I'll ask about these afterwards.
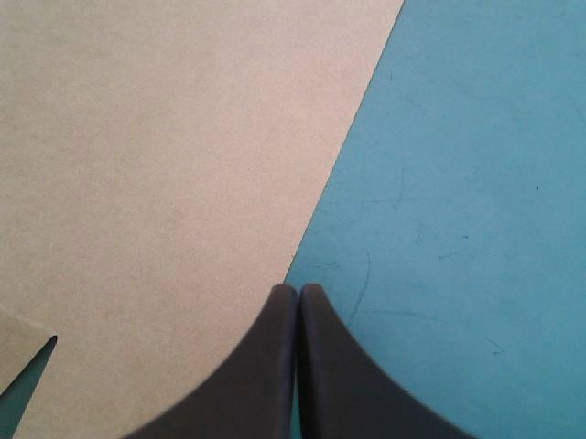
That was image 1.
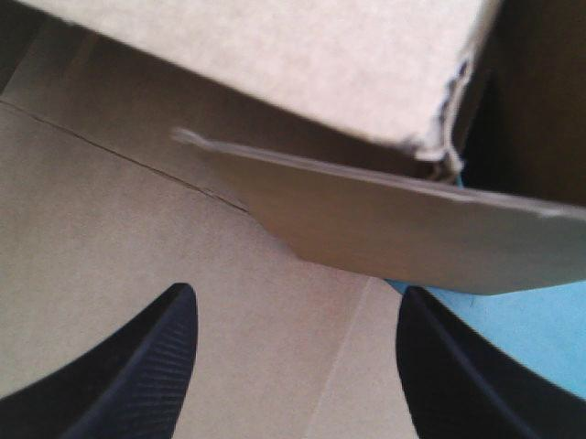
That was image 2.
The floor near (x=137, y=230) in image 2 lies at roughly 27.9cm from the camera.
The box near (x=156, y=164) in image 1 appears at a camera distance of 26.4cm.
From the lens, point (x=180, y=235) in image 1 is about 25.6cm away.
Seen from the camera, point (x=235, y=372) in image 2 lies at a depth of 25.6cm.
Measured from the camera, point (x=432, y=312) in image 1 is 25.2cm away.
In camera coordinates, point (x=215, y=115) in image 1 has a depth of 27.2cm.
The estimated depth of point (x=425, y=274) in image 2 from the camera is 20.3cm.
